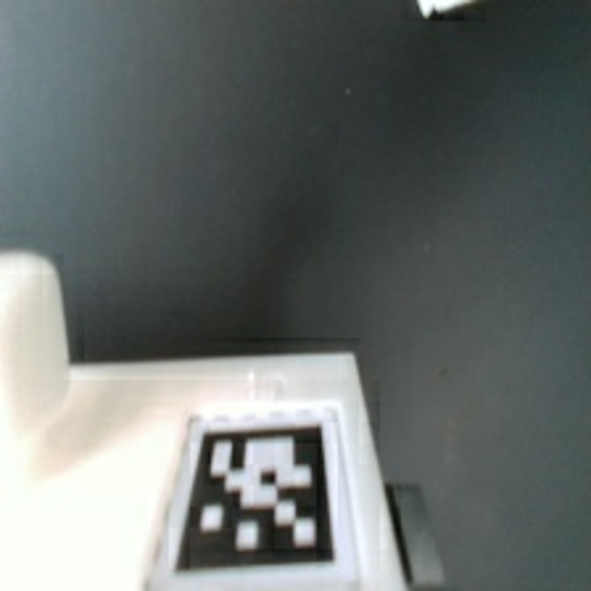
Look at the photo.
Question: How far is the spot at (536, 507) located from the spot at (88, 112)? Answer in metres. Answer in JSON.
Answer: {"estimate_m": 0.147}

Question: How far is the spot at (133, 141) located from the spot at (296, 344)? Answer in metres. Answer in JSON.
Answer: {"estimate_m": 0.054}

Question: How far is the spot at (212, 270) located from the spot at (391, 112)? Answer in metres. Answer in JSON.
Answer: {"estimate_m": 0.055}

